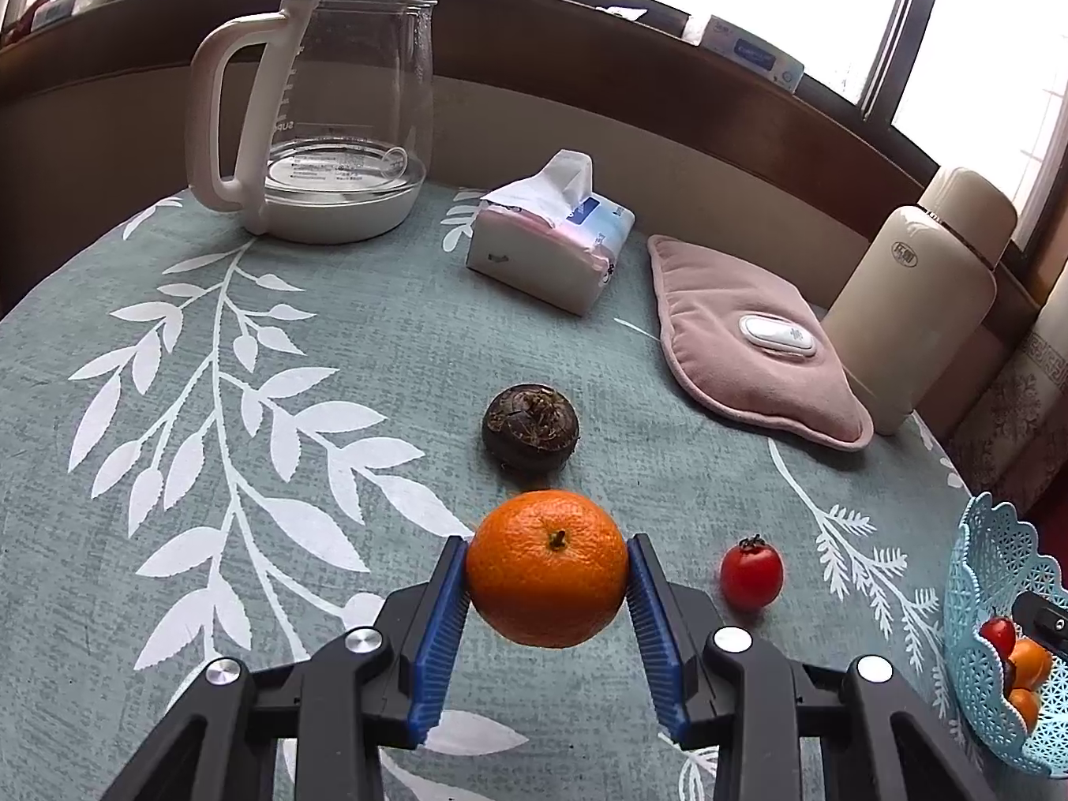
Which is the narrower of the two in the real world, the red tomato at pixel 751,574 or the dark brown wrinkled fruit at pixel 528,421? the red tomato
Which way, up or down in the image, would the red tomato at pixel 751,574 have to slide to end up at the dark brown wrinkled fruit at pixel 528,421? up
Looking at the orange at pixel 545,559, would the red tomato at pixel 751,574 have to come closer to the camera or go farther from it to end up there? closer
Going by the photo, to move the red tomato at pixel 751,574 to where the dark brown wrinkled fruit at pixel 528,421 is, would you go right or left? left
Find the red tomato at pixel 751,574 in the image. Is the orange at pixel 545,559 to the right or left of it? left
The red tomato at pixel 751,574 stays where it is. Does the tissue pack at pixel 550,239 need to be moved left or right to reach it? right
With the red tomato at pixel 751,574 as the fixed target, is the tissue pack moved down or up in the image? down
